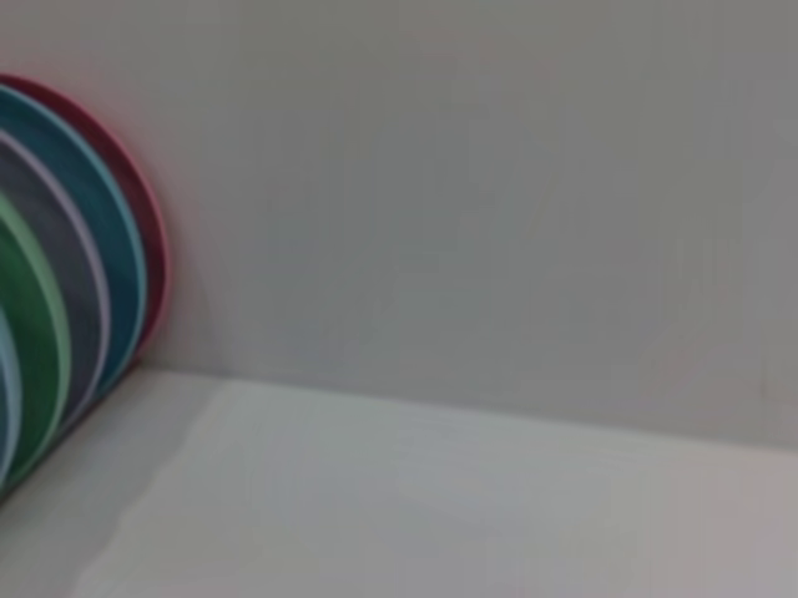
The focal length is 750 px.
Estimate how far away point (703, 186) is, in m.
0.355
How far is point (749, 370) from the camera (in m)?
0.386
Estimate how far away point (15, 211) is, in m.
0.340
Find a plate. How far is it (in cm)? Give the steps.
Position in the image: (29, 186)
Opposite edges: (31, 154), (95, 390)
Size in pixels = √((95 − 31)² + (390 − 154)²) = 245 px
Physical size ≈ 12.7 cm
Distance = focal length × physical size ÷ size in pixels = 750 × 12.7 ÷ 245 = 38.9 cm
